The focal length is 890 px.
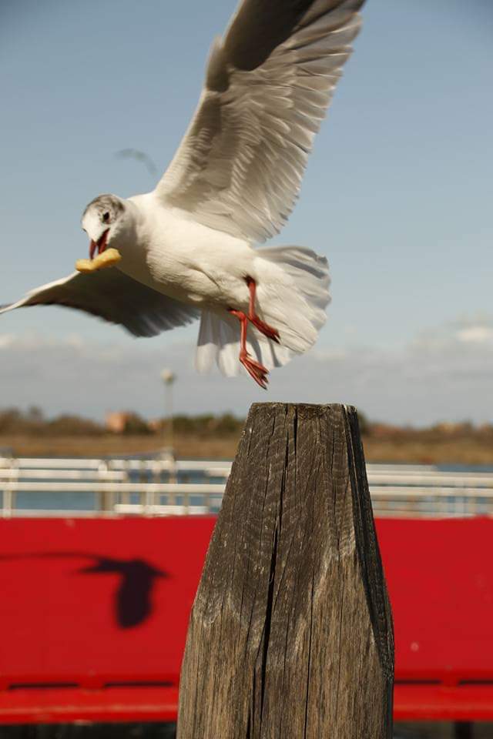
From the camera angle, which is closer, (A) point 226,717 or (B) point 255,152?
(A) point 226,717

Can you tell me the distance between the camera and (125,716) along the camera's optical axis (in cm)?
538

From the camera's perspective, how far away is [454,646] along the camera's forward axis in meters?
6.15

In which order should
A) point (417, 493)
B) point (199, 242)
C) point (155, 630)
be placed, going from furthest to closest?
point (417, 493) > point (155, 630) > point (199, 242)

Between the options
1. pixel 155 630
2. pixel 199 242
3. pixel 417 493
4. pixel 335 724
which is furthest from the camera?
pixel 417 493

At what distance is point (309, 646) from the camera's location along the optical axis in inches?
75.9

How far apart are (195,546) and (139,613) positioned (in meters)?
0.74

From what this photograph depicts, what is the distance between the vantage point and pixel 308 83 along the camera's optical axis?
4.85m

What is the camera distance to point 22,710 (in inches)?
213

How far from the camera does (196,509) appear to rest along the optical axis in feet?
29.7

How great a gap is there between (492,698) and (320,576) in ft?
14.1

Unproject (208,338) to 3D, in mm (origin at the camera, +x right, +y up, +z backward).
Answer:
(-255, 209, -5938)

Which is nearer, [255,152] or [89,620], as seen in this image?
[255,152]

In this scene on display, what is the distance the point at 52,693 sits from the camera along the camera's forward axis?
5.61 meters

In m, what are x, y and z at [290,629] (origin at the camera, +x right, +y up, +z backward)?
(0.10, -0.57, -1.94)

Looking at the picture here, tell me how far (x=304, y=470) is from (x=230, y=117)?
11.2ft

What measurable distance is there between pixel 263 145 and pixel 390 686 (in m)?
3.77

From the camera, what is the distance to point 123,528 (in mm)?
7105

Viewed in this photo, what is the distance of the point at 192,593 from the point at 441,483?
2.79 metres

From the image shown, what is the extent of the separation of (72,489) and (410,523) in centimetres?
275

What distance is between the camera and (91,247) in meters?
4.68

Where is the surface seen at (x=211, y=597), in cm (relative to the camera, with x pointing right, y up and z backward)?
(-8, -52, -201)
